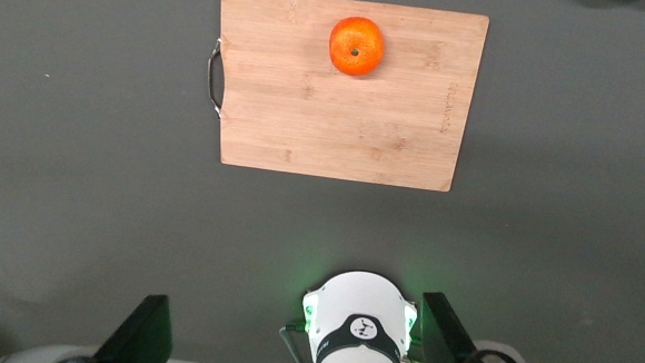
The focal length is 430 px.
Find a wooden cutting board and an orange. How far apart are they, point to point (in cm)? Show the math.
Wooden cutting board: at (295, 115), depth ~ 58.7 cm
Orange: at (357, 37), depth ~ 48.6 cm
Difference in the image plane ~ 11.0 cm
Depth difference = 58.7 - 48.6 = 10.1 cm
Distance = sqrt(difference in the image plane**2 + depth difference**2) = sqrt(11.0**2 + 10.1**2) = 14.9 cm
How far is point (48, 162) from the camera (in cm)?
65.8
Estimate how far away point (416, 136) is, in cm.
58.3
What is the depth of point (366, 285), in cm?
67.1
